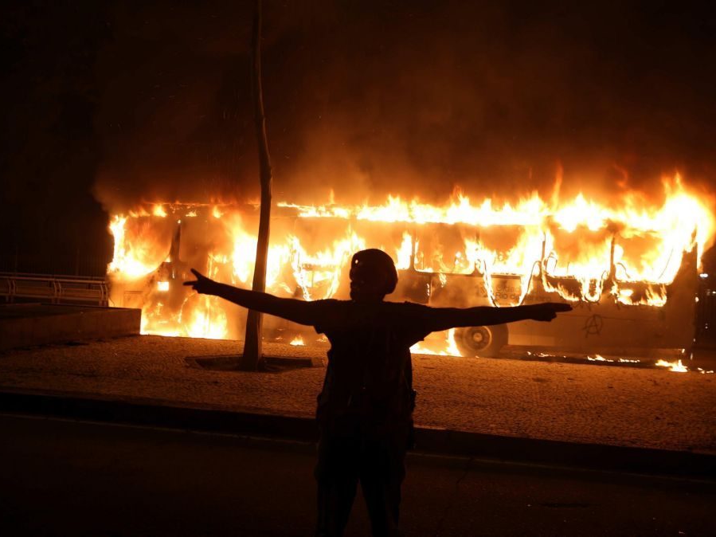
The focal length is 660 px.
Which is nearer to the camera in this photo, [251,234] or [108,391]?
[108,391]

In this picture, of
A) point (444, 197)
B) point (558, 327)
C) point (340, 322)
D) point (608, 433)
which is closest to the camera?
point (340, 322)

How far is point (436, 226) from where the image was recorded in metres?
14.0

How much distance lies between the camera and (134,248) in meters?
15.9

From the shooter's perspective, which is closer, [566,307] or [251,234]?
[566,307]

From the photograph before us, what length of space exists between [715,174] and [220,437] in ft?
47.8

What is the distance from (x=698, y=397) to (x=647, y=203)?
646 centimetres

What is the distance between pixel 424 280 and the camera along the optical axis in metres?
13.8

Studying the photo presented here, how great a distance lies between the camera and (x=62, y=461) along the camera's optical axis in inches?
213

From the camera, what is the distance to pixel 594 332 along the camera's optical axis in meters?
13.0

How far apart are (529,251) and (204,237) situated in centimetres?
738

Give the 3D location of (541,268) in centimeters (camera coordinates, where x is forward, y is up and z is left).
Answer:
(1339, 1, -374)

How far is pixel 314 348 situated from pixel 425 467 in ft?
24.4

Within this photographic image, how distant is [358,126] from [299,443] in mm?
13727

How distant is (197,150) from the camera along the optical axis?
1985 cm

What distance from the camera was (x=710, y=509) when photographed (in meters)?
4.86

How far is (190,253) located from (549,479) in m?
11.6

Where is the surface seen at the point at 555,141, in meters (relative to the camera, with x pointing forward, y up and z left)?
(17.28, 3.33, -5.18)

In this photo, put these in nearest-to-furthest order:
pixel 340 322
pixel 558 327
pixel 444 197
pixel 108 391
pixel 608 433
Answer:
pixel 340 322
pixel 608 433
pixel 108 391
pixel 558 327
pixel 444 197

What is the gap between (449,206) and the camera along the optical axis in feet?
48.0

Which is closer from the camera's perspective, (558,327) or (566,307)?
(566,307)

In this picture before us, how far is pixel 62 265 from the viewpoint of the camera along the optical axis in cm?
2532

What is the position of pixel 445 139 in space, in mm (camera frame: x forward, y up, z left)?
(17996, 3540, -2396)
